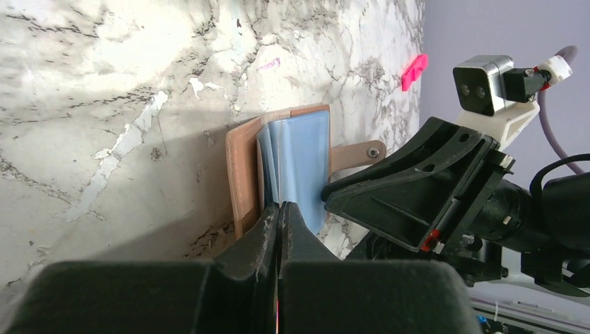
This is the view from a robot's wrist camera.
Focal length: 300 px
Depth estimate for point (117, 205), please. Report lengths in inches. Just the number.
4.5
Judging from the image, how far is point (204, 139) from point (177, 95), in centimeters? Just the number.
2.4
